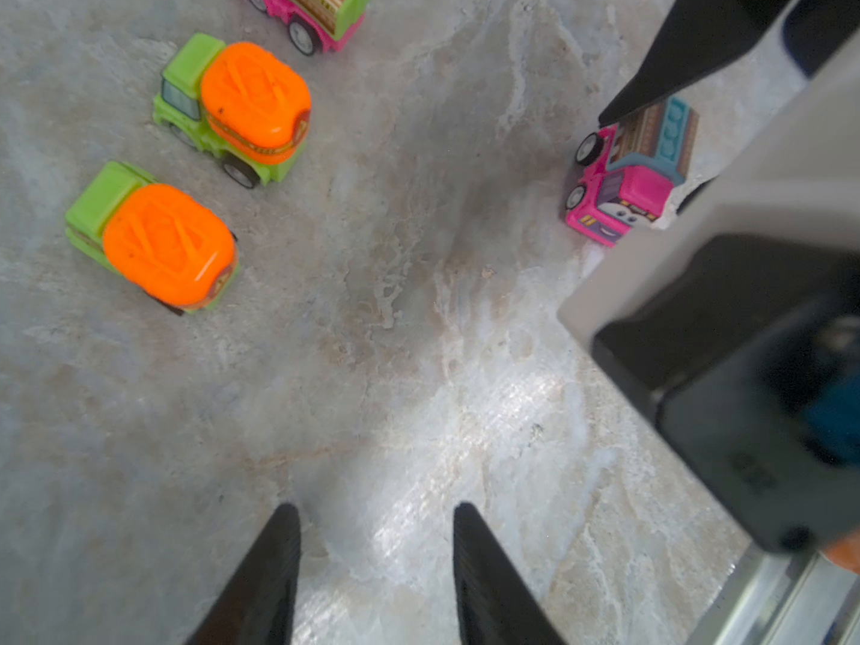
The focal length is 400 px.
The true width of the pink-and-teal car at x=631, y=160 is 4 cm.
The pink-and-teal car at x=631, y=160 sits 15 cm from the camera.
